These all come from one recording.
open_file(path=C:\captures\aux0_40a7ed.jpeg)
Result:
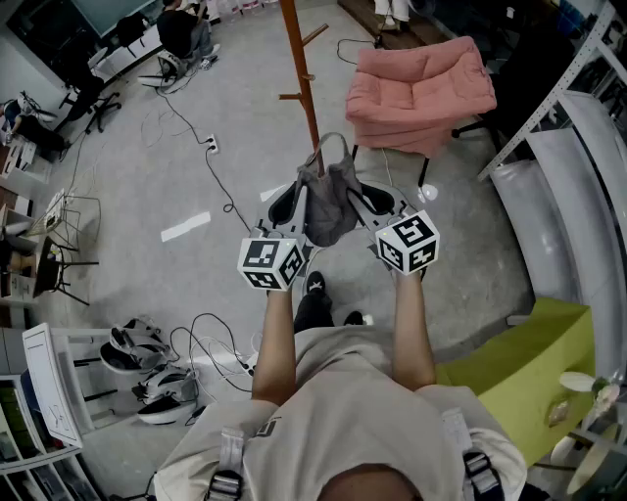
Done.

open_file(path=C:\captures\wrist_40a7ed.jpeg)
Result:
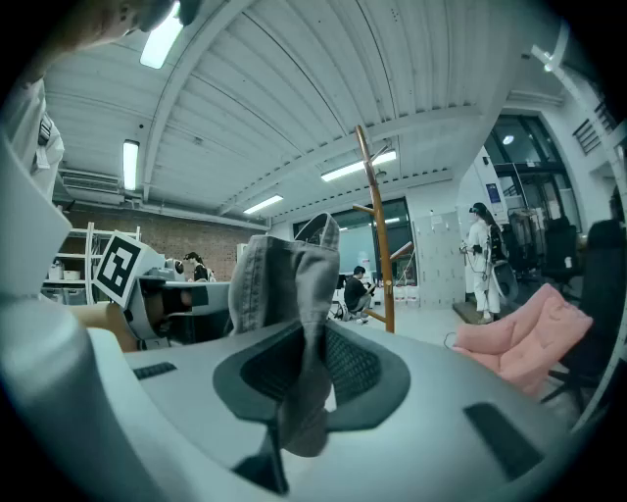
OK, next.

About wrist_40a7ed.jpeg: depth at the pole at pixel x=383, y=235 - 0.46 m.
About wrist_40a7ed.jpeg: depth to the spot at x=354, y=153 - 2.12 m.
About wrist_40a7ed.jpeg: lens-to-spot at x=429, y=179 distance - 2.56 m.
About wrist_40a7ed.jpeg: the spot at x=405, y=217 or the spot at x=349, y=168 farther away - The spot at x=405, y=217.
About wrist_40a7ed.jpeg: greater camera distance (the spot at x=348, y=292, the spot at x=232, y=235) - The spot at x=232, y=235.
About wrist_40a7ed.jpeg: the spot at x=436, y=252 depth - 2.22 m.
